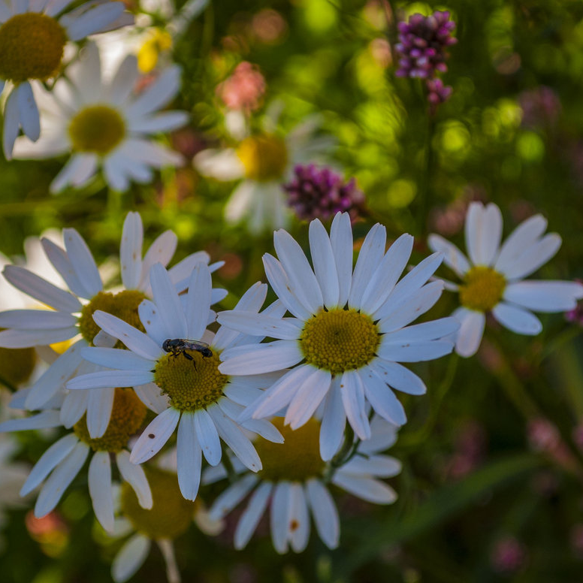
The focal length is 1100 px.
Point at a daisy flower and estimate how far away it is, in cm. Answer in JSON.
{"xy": [341, 330], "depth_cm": 17.7}
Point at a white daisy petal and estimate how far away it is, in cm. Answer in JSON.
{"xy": [101, 489], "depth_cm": 19.4}
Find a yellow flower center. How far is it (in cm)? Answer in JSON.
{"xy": [27, 48], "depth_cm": 22.1}
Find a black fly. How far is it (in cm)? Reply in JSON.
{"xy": [185, 348], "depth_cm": 17.9}
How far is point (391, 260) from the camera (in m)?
0.176
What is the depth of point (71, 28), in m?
0.224
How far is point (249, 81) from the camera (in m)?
0.278
